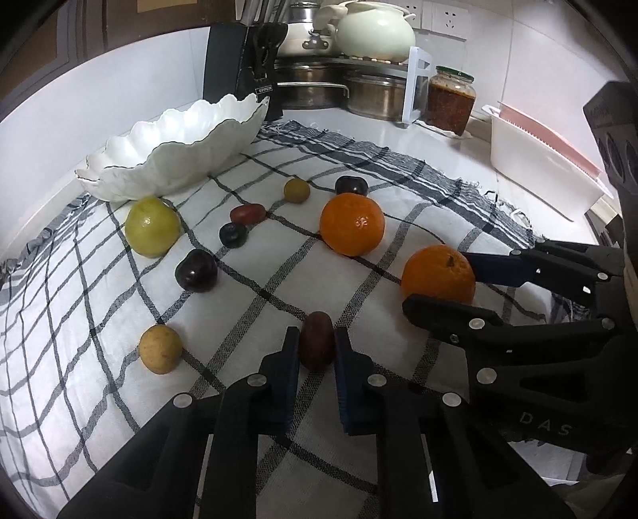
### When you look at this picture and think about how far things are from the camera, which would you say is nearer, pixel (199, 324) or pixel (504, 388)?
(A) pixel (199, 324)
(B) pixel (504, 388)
(B)

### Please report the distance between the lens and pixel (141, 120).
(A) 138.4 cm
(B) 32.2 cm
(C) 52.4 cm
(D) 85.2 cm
(B)

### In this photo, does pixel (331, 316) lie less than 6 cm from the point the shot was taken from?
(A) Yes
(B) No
(B)

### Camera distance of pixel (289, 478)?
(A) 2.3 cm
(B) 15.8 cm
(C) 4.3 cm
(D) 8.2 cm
(D)

